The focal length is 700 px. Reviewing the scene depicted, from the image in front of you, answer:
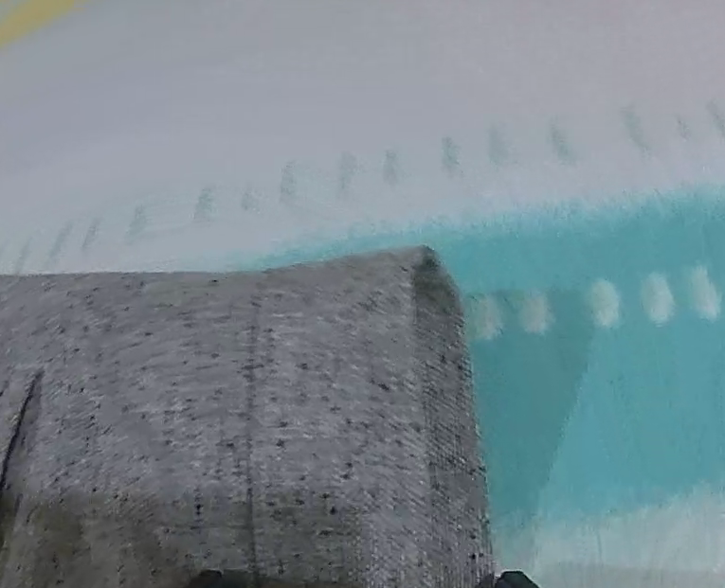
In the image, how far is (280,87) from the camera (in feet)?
1.057

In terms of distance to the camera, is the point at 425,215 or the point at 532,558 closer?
the point at 532,558

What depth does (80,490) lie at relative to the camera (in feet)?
0.481

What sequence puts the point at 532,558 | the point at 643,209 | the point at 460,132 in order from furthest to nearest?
the point at 460,132 → the point at 643,209 → the point at 532,558

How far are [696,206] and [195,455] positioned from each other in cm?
18.0

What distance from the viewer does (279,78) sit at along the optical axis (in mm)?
328

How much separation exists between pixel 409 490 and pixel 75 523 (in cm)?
7.7

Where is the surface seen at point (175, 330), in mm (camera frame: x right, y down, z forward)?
(-44, 8, 163)

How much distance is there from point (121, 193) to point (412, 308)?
7.80 inches

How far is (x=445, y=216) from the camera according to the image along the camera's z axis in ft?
0.794

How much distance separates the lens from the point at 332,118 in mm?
296

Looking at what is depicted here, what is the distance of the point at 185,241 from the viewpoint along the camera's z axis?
0.879 feet

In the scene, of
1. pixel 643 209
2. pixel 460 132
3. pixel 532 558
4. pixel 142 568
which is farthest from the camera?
pixel 460 132

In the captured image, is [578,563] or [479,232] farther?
[479,232]

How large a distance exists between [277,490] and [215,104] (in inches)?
9.51

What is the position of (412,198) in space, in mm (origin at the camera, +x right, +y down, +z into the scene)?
(18, -35, 252)

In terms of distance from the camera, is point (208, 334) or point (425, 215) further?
point (425, 215)

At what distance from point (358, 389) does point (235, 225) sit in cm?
14.3

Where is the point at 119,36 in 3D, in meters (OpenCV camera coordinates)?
(-0.153, -0.170, 0.414)

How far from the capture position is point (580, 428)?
0.179 metres

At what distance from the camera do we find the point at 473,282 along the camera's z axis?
219 mm

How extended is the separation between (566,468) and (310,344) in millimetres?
75

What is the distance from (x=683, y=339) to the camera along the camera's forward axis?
0.189m
